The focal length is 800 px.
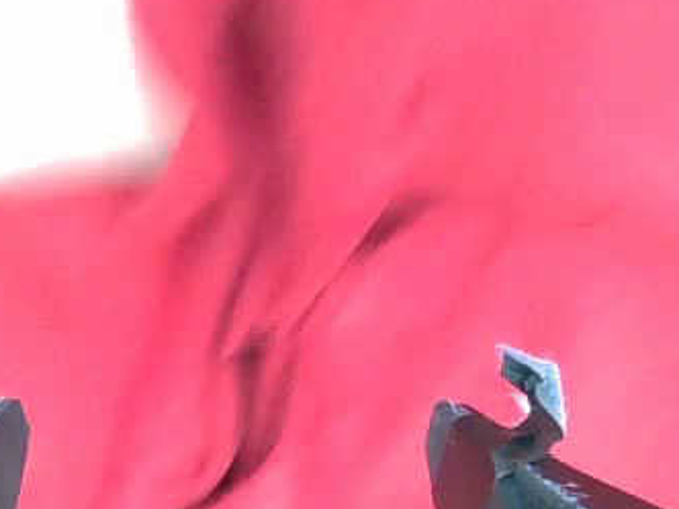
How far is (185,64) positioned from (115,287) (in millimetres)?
58

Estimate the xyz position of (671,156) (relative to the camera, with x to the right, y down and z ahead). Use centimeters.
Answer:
(8.3, -2.4, 21.6)

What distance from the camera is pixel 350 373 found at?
0.21 meters

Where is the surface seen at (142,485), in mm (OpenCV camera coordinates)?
(-54, 63, 210)

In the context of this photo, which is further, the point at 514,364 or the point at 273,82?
the point at 273,82

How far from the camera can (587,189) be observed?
0.710ft

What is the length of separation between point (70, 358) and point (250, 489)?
0.06 metres

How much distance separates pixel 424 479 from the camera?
22.5 centimetres

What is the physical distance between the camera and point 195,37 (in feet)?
0.63

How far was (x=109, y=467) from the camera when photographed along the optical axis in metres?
0.21

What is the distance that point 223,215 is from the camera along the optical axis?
201 millimetres

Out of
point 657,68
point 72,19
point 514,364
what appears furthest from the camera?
point 657,68

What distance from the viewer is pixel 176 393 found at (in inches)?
8.13

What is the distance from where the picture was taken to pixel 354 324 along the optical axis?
214mm

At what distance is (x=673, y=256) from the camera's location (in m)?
0.22

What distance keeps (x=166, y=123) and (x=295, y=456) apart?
9.5 centimetres

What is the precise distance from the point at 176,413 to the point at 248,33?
9.8 cm

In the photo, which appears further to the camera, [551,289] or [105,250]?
[551,289]

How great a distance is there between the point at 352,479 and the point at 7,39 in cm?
14.6

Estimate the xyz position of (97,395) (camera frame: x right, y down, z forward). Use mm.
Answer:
(-65, 37, 205)

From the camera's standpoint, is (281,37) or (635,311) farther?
(635,311)

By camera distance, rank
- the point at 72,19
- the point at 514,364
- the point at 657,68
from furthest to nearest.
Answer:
the point at 657,68, the point at 72,19, the point at 514,364

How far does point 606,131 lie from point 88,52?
0.13 metres
